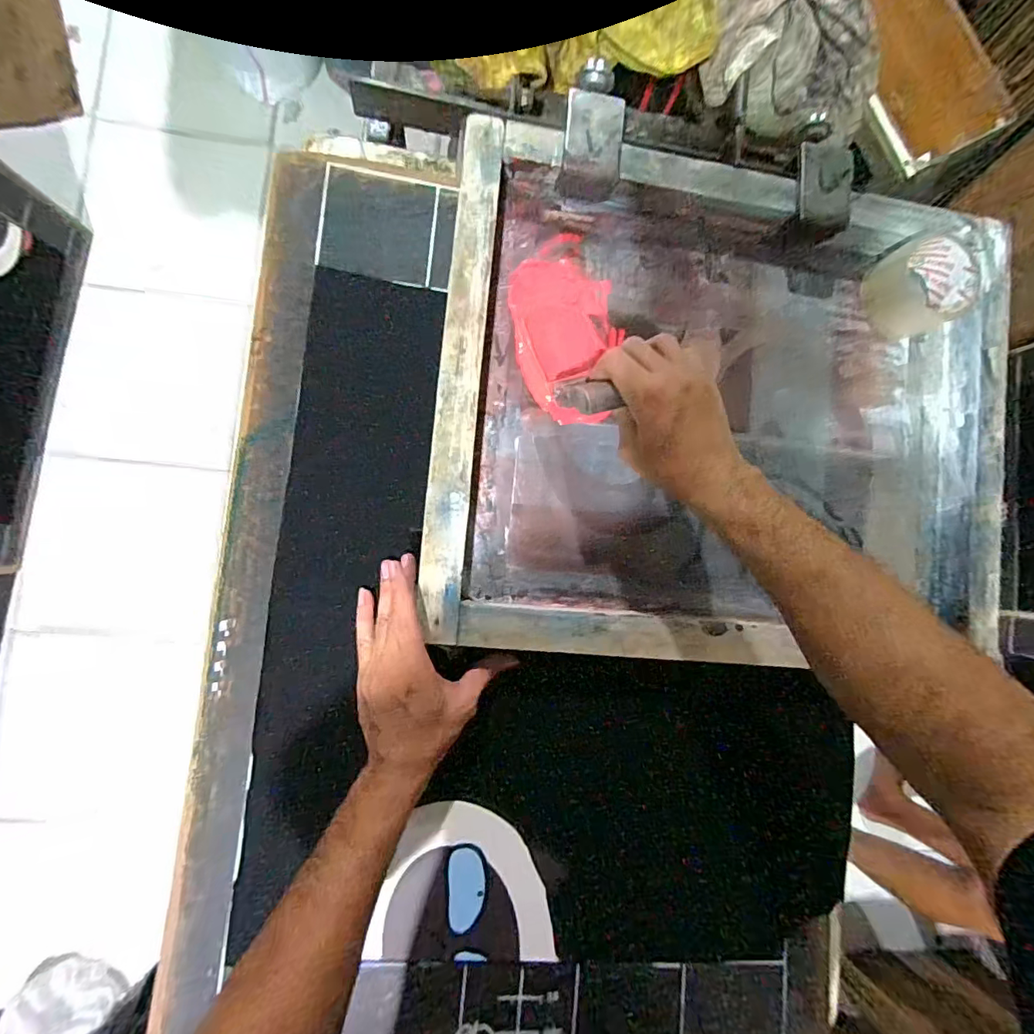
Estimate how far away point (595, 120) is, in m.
0.441
